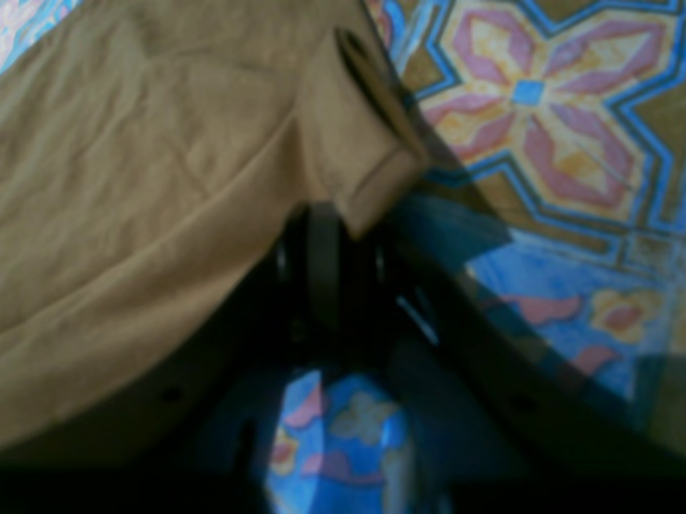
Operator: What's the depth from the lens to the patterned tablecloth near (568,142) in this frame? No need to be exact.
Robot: Roughly 12 centimeters.
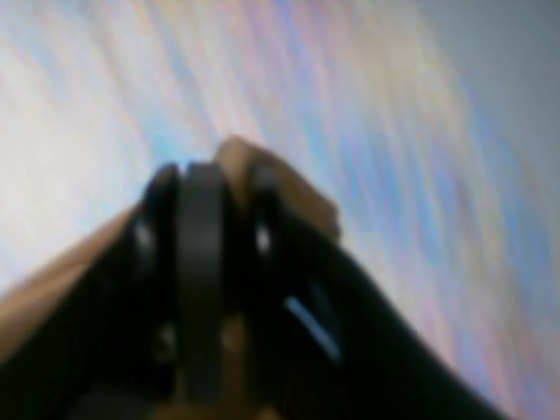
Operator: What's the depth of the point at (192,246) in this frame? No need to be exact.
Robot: Roughly 9 centimeters.
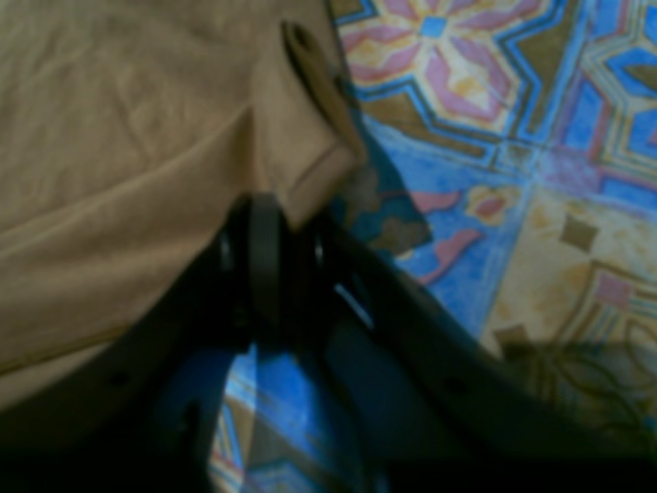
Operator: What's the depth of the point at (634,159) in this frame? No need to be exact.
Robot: Roughly 11 centimeters.
